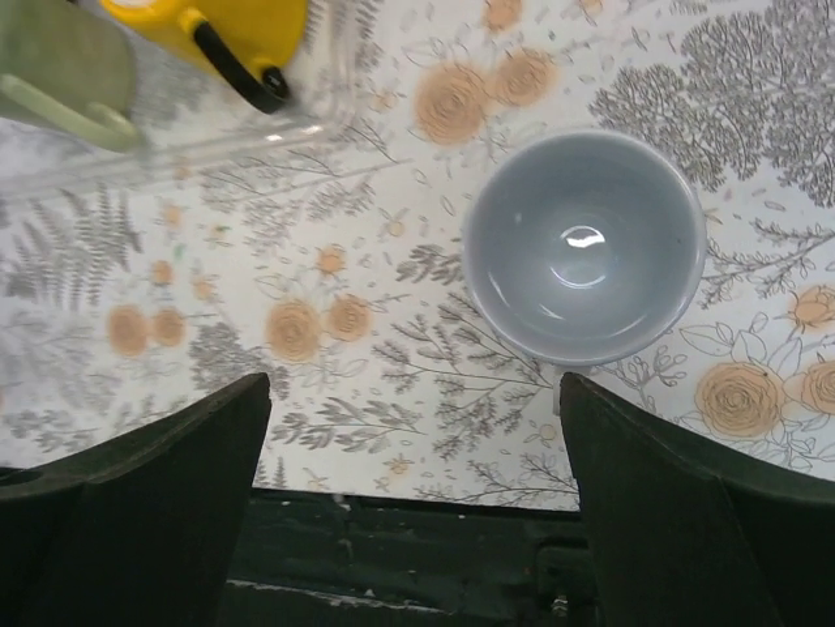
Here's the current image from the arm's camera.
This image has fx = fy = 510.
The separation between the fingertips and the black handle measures 8.7 inches.
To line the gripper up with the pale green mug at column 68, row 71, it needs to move 8.8 inches to the left.
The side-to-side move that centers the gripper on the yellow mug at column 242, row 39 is 3.9 inches to the left.
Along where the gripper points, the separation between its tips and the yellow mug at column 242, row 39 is 8.7 inches.
